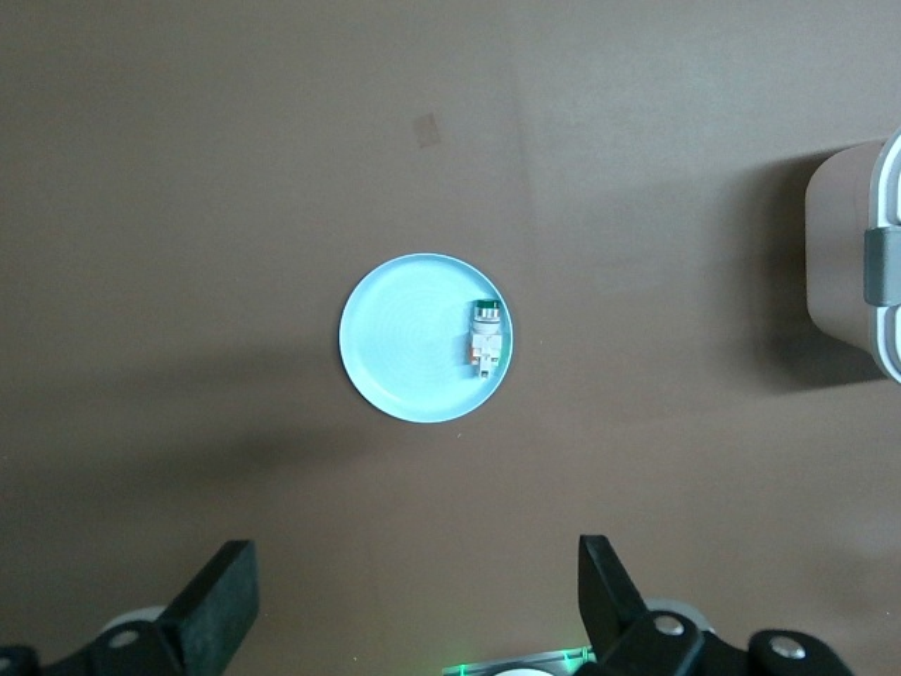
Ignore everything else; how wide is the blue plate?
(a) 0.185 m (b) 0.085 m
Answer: a
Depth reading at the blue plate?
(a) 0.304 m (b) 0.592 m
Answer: b
